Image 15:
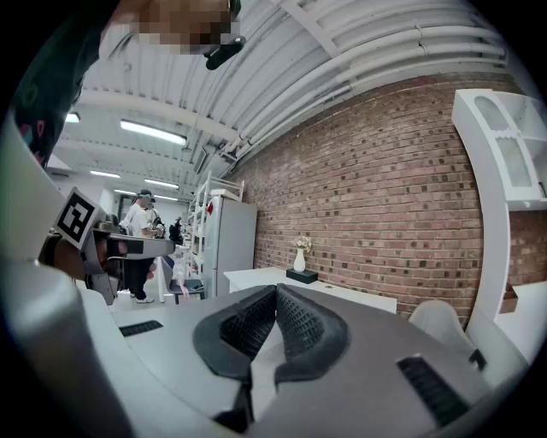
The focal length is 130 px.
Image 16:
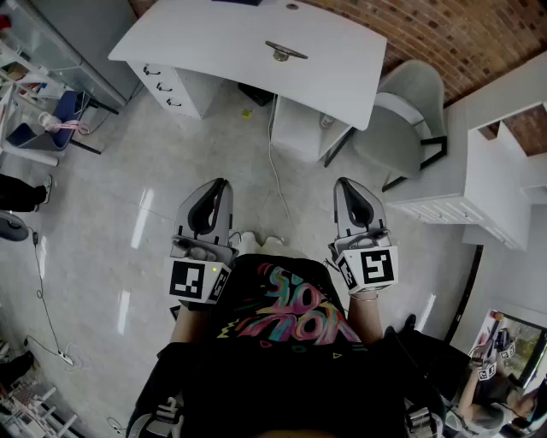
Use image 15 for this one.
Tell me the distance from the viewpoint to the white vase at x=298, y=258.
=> around 1.15 meters
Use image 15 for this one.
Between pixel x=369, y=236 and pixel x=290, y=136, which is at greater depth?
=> pixel x=290, y=136
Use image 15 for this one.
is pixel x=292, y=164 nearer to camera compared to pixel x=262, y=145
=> yes
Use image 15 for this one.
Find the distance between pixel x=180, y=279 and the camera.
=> around 1.25 meters
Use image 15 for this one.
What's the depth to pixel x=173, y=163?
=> around 3.30 meters
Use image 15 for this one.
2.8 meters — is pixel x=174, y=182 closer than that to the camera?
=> no
